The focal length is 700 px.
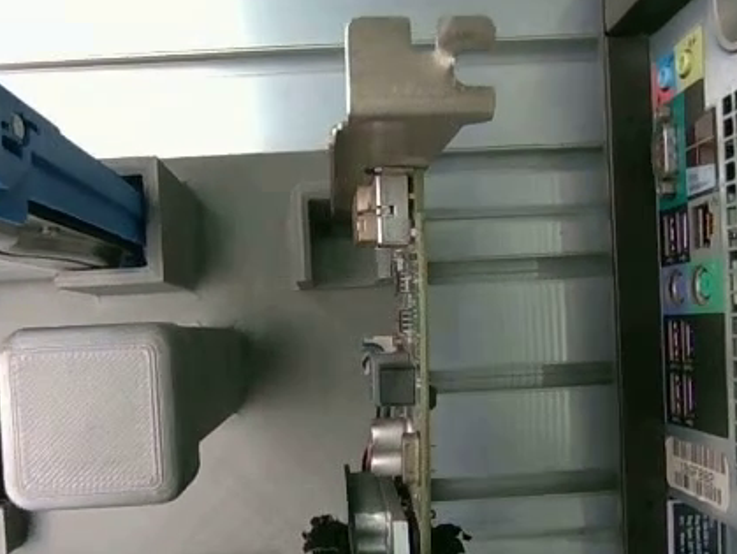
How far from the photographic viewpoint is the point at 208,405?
15.2 cm

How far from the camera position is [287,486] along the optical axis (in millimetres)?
248

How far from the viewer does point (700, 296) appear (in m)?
0.219

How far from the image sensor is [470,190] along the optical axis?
0.263 metres

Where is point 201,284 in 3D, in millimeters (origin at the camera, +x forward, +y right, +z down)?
(250, -61, 3)

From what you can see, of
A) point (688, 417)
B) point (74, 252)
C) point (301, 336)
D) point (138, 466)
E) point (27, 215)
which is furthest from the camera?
point (301, 336)

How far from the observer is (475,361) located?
0.258 m

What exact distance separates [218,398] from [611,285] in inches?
6.12

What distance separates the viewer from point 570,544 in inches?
10.01

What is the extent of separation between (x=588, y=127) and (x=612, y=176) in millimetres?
28

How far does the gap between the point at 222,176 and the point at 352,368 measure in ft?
0.275

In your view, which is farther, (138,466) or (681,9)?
(681,9)

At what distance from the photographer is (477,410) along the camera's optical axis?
0.257 meters

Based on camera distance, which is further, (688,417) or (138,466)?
(688,417)

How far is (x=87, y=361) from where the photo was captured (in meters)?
0.107

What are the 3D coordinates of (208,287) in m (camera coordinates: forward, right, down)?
(0.251, -0.058, 0.004)

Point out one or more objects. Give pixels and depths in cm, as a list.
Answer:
- holder tray (252, 262): 25.2 cm
- gpu (421, 421): 13.7 cm
